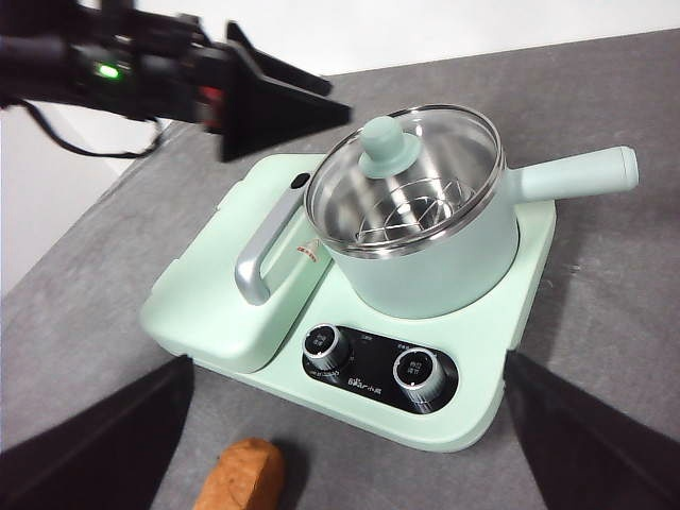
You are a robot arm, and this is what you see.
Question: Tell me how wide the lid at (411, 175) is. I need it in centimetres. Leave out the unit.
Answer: 9.7

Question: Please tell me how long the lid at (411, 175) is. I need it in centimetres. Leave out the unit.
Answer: 15.1

